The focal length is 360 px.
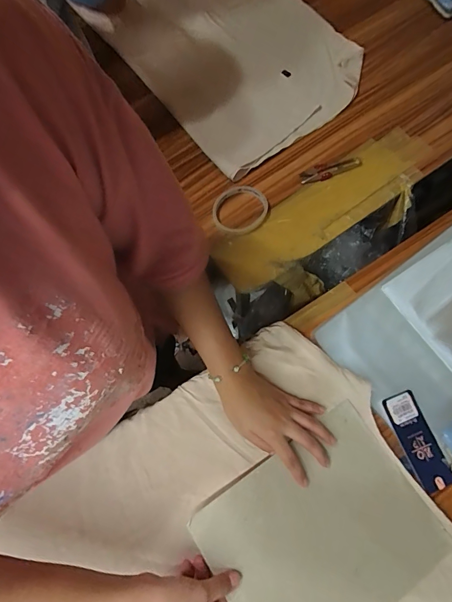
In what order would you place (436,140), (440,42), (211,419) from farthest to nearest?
(440,42), (436,140), (211,419)

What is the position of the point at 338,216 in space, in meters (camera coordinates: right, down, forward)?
(0.178, -0.135, 0.578)

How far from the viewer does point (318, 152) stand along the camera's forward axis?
624 mm

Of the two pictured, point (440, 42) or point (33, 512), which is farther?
point (440, 42)

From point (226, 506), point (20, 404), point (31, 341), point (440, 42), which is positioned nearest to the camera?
point (31, 341)

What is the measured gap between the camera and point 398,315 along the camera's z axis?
20.51 inches

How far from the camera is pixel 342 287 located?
21.47 inches

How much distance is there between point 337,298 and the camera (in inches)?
21.27

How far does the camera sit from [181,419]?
49.0cm

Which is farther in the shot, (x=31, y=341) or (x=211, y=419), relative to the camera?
(x=211, y=419)

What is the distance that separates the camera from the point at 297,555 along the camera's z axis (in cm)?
41.9

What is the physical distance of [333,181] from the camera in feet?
1.98

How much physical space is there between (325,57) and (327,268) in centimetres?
39.5

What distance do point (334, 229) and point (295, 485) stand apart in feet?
1.23

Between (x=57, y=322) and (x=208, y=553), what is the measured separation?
0.34 metres

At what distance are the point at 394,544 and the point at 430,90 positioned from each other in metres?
0.74

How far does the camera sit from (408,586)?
41.1 cm

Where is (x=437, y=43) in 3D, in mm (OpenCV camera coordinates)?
(418, -510, 722)

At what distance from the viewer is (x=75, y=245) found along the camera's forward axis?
0.22 meters

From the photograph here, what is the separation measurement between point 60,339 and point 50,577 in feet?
0.88

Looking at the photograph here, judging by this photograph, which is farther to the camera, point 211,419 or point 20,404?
point 211,419

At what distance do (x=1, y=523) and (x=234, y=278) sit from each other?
1.439ft

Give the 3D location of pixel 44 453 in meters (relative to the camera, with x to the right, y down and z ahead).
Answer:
(-0.134, 0.112, 0.268)
